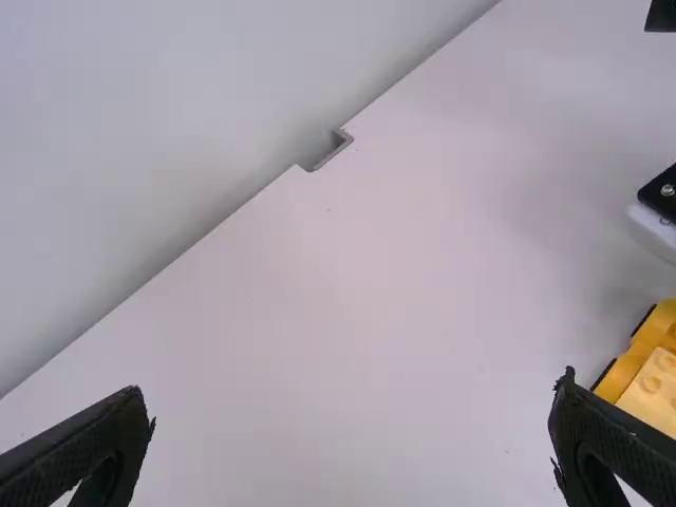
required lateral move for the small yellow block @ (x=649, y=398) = right
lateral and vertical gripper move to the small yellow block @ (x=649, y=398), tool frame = right: 16.5 cm / down: 9.6 cm
